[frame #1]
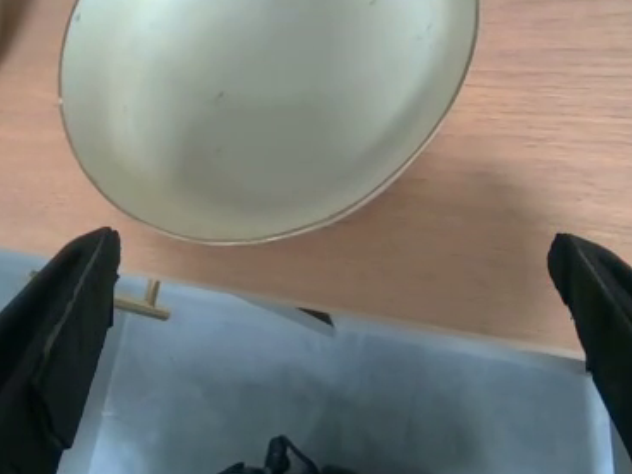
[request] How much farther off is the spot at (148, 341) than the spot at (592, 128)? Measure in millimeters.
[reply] approximately 850 mm
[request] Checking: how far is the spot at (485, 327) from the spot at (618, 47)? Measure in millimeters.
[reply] approximately 119 mm
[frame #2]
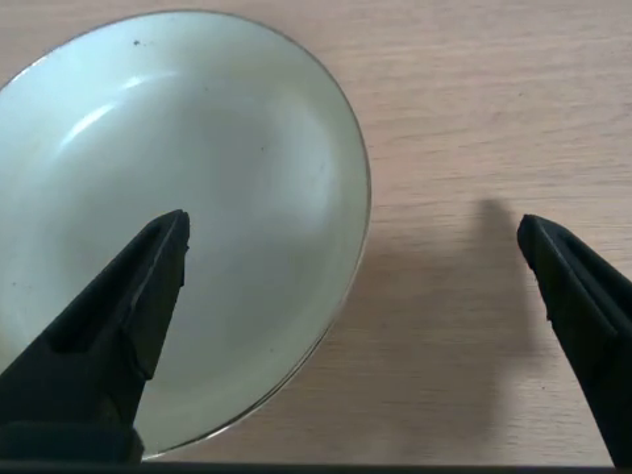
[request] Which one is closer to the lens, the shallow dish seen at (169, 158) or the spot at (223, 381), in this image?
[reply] the spot at (223, 381)
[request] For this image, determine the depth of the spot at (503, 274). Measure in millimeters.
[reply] approximately 159 mm
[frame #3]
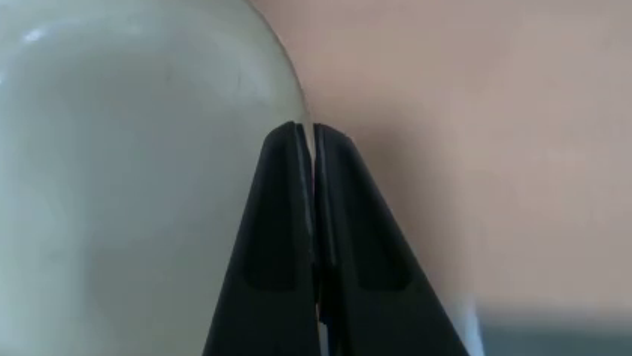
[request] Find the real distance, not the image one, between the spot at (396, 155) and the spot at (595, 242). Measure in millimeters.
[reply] approximately 69 mm
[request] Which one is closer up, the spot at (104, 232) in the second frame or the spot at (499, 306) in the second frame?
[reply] the spot at (499, 306) in the second frame
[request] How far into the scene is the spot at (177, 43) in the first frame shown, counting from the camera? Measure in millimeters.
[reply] approximately 240 mm
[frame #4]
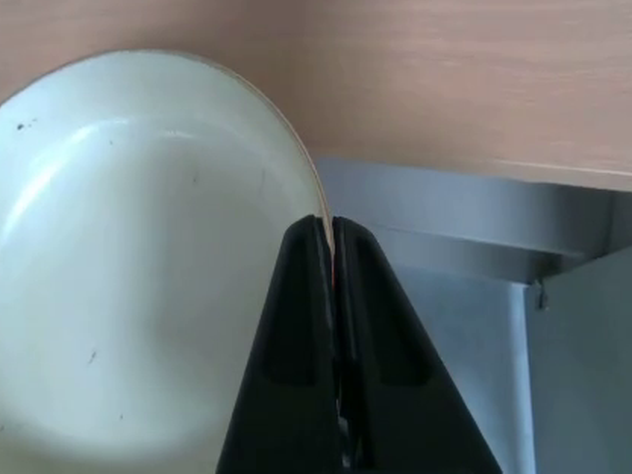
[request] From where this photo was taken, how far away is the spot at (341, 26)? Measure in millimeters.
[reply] approximately 238 mm
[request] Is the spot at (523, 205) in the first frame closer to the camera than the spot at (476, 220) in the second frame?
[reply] no
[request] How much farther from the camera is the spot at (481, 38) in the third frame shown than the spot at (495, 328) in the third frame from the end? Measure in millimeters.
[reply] 36 mm
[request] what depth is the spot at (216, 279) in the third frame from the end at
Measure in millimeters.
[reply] approximately 173 mm
